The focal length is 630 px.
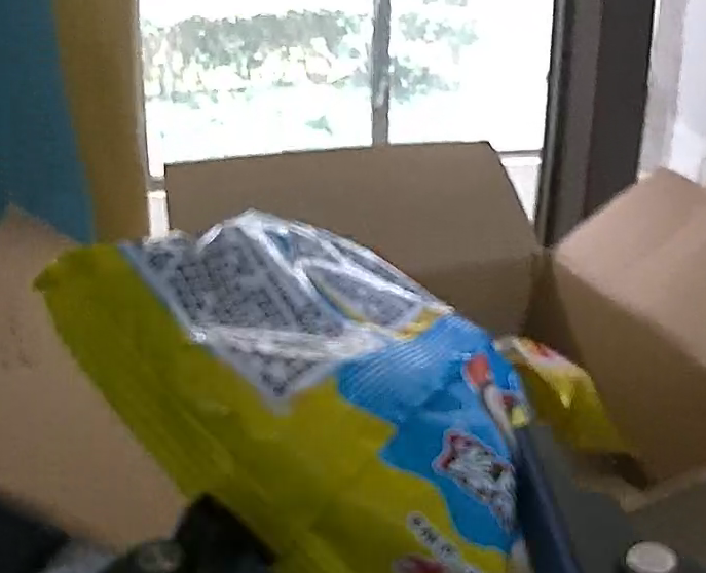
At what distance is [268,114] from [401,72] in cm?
44.3

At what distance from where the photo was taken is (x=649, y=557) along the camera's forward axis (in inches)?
2.86

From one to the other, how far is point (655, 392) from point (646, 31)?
1.021ft

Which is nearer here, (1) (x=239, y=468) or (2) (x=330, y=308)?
(1) (x=239, y=468)

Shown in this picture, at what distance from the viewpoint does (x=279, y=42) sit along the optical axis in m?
1.761

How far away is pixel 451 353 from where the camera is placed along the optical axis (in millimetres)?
109

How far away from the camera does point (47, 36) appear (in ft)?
0.889

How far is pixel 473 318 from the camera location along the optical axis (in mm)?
454

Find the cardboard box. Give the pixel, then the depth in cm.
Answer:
[672, 299], 35.3 cm

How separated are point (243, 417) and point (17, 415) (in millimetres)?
143

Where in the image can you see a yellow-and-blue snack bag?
[323, 432]

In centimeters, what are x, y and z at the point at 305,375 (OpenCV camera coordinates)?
(-0.7, 1.3, 9.0)

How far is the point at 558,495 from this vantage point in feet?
0.295

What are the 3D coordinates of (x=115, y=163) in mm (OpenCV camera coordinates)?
(-142, -72, 351)

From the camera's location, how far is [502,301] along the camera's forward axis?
0.458m

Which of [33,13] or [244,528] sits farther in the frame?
[33,13]

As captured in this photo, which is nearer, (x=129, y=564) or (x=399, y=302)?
(x=129, y=564)

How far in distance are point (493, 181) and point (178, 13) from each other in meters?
1.468

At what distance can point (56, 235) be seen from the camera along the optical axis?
12.62 inches
